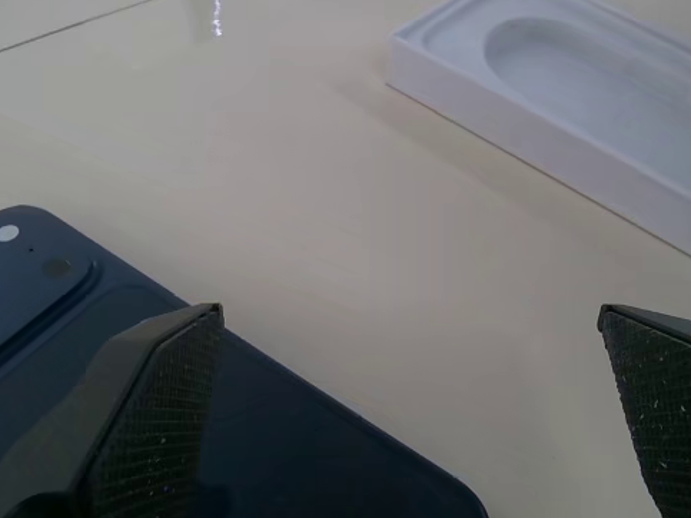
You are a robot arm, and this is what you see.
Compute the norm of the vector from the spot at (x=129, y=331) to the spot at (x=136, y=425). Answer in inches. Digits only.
0.8
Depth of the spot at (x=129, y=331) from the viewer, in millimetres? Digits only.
83
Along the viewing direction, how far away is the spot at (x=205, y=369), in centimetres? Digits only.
9.3
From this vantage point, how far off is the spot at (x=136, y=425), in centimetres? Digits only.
6.6
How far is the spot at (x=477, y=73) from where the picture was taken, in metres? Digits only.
0.213
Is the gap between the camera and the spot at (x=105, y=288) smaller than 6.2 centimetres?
no
